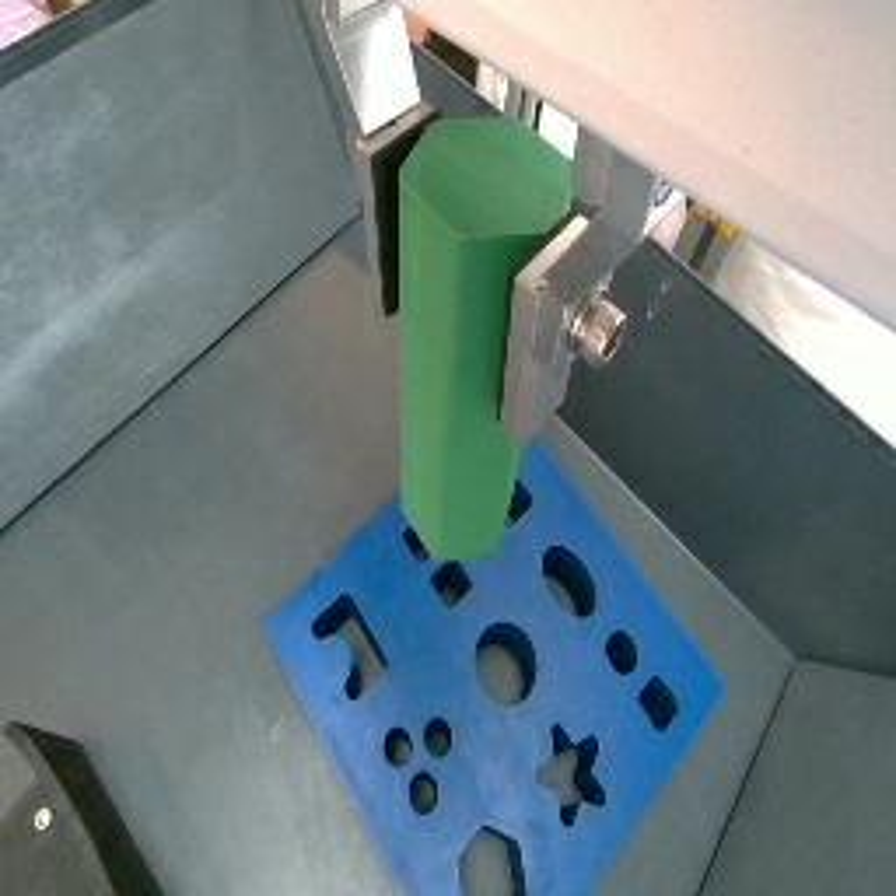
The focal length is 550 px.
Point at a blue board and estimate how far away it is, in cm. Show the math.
Pixel: (586, 698)
Endpoints: (351, 801), (642, 583)
Apparent size = √((642 − 351)² + (801 − 583)²) = 364 px
Actual size ≈ 23.0 cm
Depth = focal length × actual size ÷ apparent size = 550 × 23.0 ÷ 364 = 34.8 cm
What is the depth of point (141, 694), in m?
0.401
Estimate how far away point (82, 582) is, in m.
0.428
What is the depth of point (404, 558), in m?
0.396
